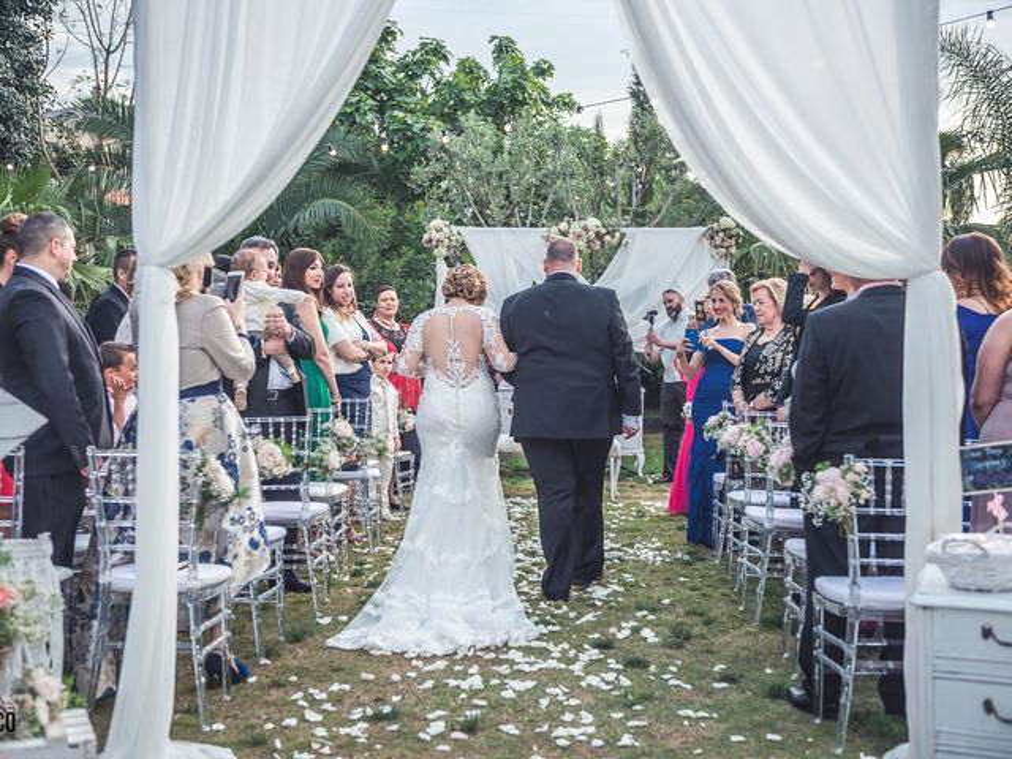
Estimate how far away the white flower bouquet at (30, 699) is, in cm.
296.3
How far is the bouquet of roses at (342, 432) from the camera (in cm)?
705.1
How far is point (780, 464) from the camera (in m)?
5.223
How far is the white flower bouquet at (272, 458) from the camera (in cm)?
562.1
